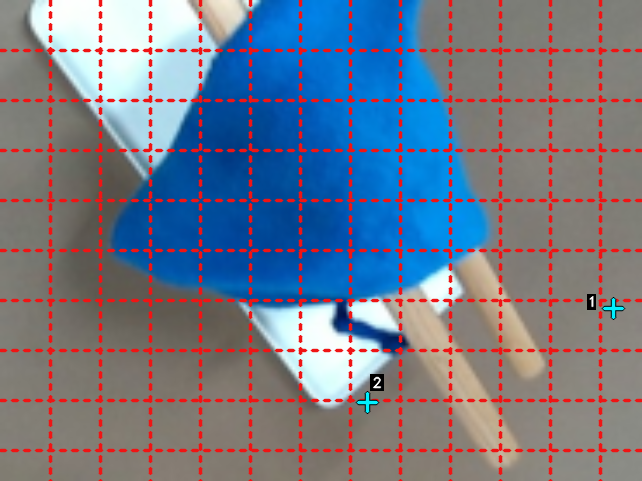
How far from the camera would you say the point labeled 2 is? Roughly 466 millimeters
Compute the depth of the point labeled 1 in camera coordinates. Roughly 526 millimeters
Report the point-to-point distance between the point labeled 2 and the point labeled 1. Roughly 167 millimeters
